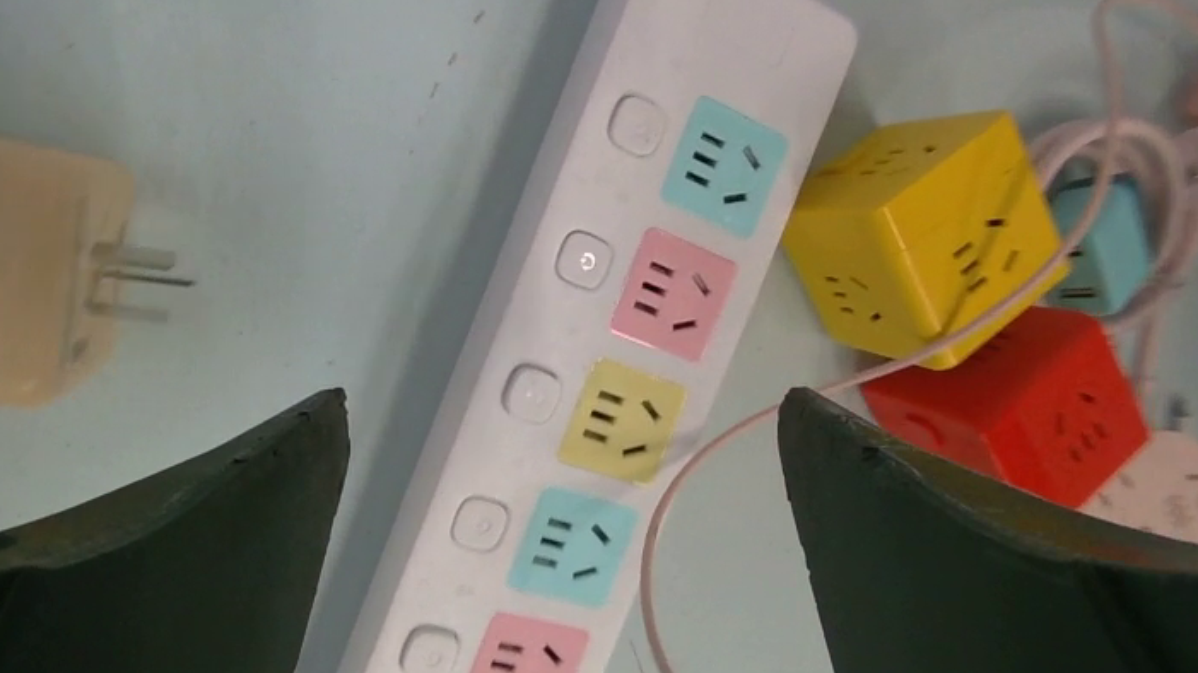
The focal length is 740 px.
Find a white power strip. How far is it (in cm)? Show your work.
Pixel: (706, 76)
Edges: (478, 311), (711, 401)
Size in pixels = √((711 − 478)² + (401 − 311)²) = 250 px
Physical size ≈ 7.9 cm
Depth = focal length × physical size ÷ size in pixels = 740 × 7.9 ÷ 250 = 23.4 cm
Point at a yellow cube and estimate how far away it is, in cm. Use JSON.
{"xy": [918, 229], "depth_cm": 21.5}
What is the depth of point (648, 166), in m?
0.22
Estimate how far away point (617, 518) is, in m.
0.23
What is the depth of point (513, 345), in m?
0.21
